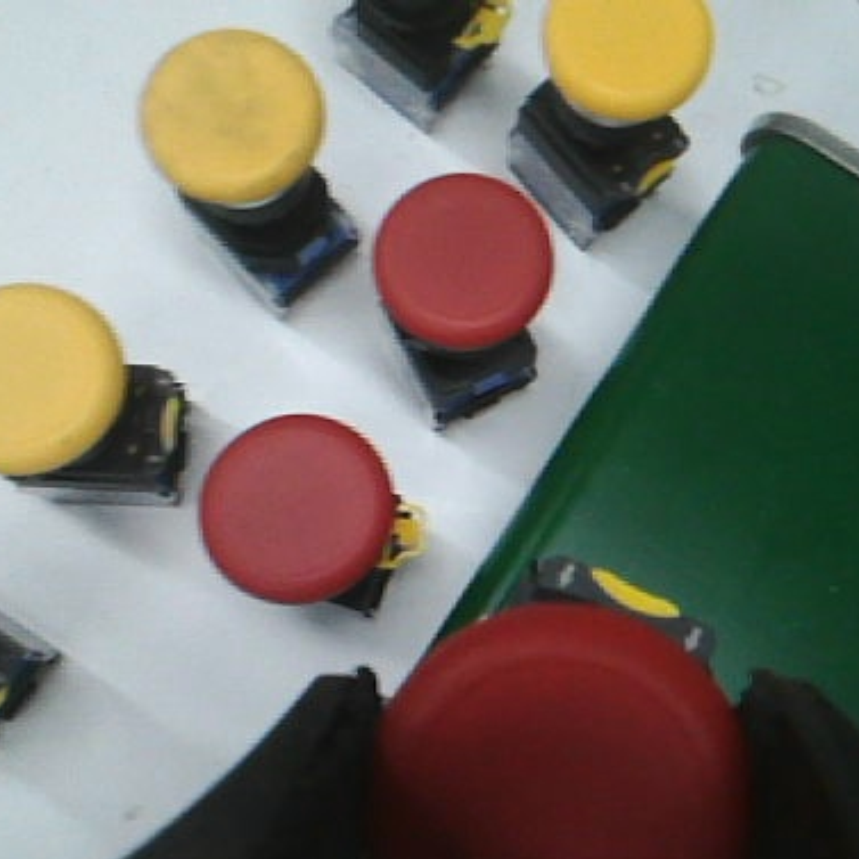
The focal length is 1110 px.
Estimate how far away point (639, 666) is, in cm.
11.2
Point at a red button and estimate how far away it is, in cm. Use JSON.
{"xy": [561, 796], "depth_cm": 11.0}
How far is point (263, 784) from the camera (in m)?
0.095
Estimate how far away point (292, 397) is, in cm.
30.0
